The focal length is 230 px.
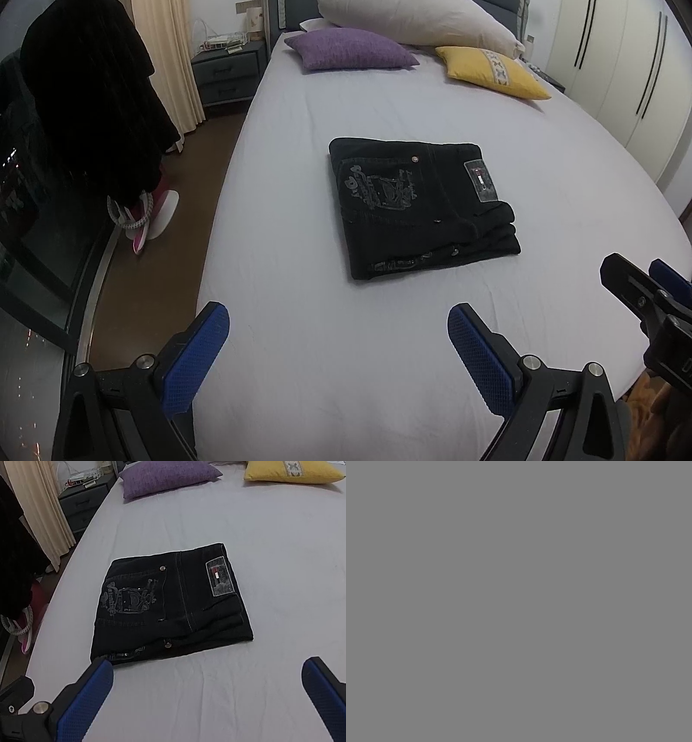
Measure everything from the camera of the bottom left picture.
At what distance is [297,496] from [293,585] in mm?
546

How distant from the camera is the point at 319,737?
0.681 feet

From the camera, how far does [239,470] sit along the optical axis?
1071mm

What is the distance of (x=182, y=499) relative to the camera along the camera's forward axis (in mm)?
862

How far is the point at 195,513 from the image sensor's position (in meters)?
0.742

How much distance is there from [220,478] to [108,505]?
22.16 inches

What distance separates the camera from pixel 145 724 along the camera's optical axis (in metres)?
0.280

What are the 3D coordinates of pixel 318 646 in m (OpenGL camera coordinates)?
(0.226, -0.075, -0.304)

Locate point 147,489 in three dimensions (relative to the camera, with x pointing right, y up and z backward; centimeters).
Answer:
(-12.7, 49.2, -93.2)

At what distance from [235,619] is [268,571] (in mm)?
175

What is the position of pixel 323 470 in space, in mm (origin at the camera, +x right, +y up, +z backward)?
(632, 575, -719)

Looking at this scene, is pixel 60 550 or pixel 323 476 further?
pixel 60 550

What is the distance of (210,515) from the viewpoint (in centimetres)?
70.9

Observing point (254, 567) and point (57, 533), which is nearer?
point (254, 567)

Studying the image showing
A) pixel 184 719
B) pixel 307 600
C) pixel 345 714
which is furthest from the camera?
pixel 307 600

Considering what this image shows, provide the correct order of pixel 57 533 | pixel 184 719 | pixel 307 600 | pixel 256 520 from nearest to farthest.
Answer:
1. pixel 184 719
2. pixel 307 600
3. pixel 256 520
4. pixel 57 533

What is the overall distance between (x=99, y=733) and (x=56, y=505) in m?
1.997

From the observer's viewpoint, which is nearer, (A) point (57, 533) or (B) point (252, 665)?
(B) point (252, 665)

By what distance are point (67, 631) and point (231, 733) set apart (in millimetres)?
363

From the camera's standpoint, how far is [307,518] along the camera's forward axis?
600mm

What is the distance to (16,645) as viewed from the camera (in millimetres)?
1295

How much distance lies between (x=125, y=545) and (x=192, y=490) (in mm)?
472

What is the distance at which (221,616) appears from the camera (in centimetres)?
35.7
